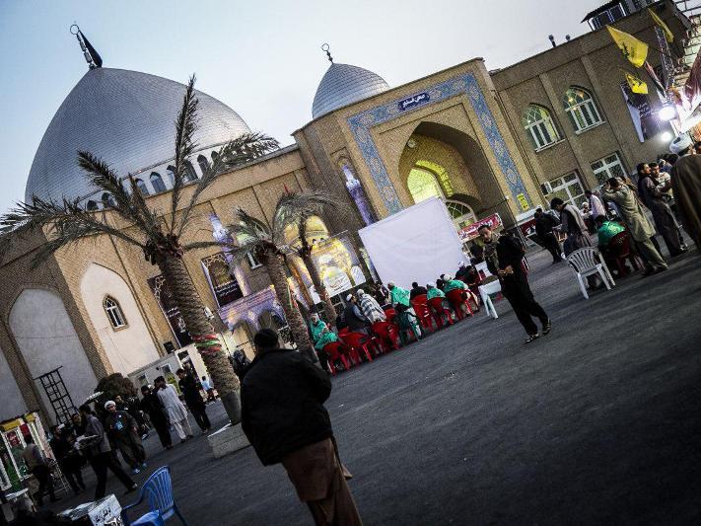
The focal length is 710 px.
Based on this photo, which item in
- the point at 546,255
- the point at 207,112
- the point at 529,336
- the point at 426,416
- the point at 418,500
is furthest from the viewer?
the point at 207,112

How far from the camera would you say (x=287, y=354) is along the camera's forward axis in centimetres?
435

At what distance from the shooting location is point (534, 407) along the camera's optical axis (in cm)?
575

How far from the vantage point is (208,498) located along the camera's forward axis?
822cm

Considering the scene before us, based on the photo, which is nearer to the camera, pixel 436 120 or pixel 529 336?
pixel 529 336

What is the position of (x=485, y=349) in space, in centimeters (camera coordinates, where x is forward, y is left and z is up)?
(993, -189, -122)

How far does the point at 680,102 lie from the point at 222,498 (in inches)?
775

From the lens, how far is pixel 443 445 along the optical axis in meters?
5.86

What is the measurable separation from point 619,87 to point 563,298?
1038 inches

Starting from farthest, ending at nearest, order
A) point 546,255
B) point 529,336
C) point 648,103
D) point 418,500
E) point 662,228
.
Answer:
point 648,103 → point 546,255 → point 662,228 → point 529,336 → point 418,500

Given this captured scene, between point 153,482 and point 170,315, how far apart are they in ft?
78.7

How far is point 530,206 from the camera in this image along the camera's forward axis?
3204 cm

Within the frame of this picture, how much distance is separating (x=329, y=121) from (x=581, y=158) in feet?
40.0

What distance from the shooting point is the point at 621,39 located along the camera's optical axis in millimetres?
21478

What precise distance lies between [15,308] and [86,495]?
16.6m

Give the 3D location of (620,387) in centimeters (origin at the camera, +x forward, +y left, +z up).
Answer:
(529, -201, -93)

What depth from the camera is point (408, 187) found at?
3483 centimetres

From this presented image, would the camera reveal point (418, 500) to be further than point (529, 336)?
No

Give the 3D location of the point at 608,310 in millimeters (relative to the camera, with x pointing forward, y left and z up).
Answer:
(8656, -3153, -578)

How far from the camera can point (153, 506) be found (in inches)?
237

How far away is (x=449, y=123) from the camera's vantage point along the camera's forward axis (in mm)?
32491

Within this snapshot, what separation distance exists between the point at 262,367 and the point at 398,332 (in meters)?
12.0

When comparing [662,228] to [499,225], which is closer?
[662,228]
